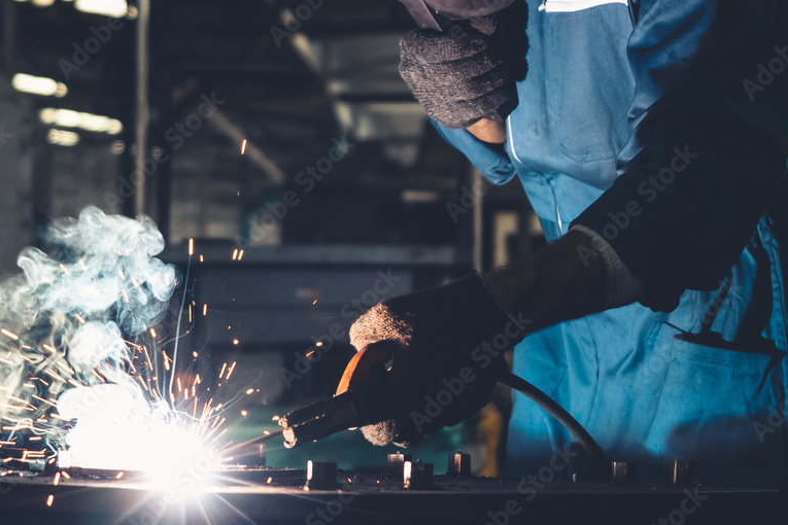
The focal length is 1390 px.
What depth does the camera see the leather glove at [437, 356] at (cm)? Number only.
119.1
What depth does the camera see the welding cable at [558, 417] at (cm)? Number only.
133.9
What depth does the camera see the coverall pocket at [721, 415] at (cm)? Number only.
138.7
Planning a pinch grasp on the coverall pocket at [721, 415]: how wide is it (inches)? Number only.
6.8
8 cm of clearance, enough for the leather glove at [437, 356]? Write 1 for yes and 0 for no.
0
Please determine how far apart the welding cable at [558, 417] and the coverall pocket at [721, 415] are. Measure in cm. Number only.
17.5
